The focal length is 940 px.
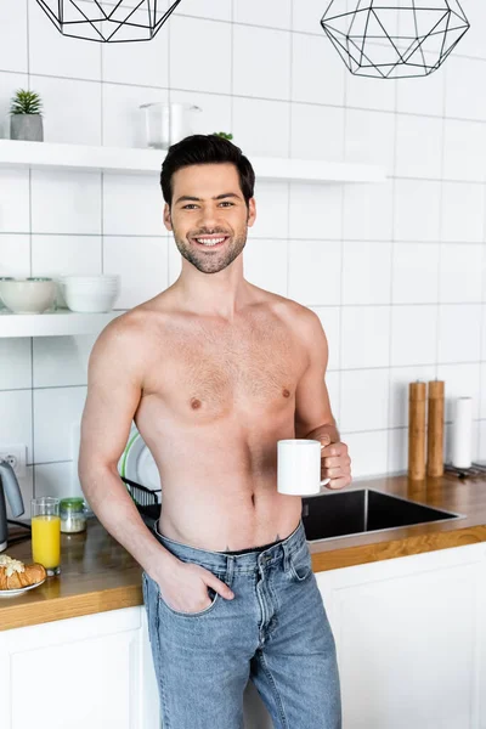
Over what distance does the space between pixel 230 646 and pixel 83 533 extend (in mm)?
629

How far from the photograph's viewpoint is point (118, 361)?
5.81ft

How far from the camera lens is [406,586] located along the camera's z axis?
2258mm

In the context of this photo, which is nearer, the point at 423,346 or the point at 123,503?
the point at 123,503

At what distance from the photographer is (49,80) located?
2.30 meters

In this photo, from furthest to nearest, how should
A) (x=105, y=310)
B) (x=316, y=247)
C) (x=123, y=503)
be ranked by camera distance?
1. (x=316, y=247)
2. (x=105, y=310)
3. (x=123, y=503)

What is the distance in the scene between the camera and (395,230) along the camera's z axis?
2.85 metres

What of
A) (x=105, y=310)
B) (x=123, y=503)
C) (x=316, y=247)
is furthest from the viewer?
(x=316, y=247)

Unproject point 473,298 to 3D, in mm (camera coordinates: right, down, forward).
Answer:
(744, -214, 3035)

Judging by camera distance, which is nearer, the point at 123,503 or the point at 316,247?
the point at 123,503

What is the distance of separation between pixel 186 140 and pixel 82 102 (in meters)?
0.64

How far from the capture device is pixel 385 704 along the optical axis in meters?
2.26

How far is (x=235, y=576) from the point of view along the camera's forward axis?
1770mm

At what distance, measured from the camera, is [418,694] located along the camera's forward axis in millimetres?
2314

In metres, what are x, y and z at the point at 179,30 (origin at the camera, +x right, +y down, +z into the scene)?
(-0.17, -0.87, 2.45)

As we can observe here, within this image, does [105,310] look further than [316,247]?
No

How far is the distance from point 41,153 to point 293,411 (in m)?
0.82

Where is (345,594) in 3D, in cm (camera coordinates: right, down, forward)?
(24, 53, 216)

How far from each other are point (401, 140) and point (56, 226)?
1107mm

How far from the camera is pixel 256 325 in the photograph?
1.92 m

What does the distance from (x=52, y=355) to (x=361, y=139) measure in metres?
1.11

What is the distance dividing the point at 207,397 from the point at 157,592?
15.2 inches

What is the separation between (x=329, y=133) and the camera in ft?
8.87
